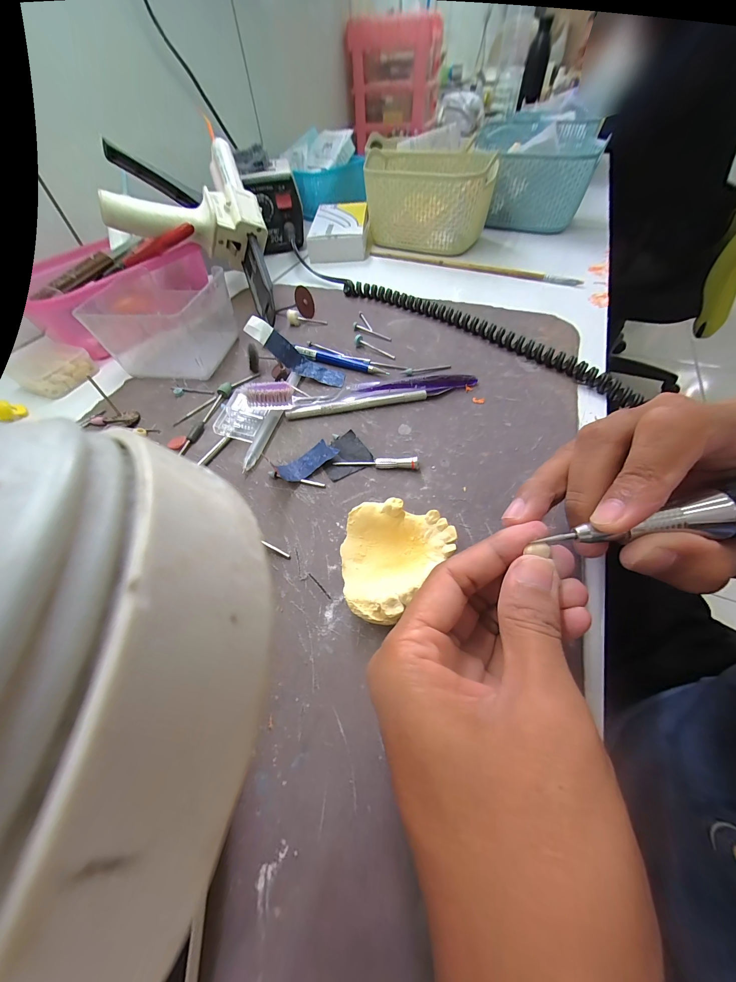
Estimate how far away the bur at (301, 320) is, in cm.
34.9
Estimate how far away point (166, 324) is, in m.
0.272
